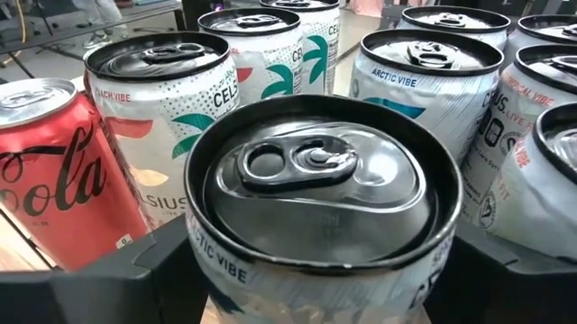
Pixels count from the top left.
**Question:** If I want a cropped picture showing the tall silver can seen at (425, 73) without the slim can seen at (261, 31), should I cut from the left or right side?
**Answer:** left

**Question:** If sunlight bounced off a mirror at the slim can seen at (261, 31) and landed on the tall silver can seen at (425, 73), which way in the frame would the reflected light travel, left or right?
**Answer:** right

